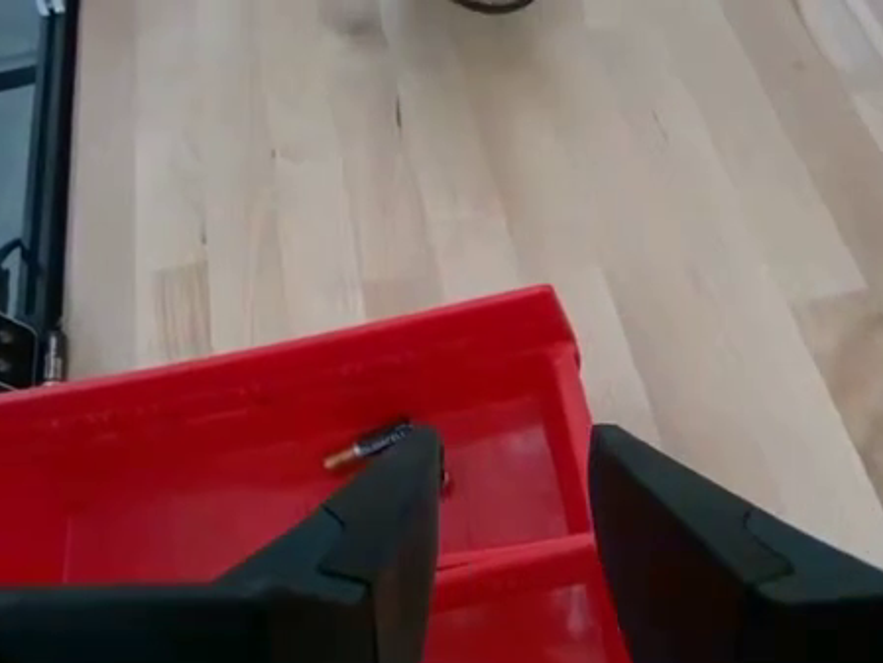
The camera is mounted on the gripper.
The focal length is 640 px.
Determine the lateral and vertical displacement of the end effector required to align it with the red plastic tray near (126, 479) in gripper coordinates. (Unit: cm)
18.8 to the left / 12.8 down
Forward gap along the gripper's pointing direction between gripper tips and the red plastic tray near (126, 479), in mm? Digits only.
198
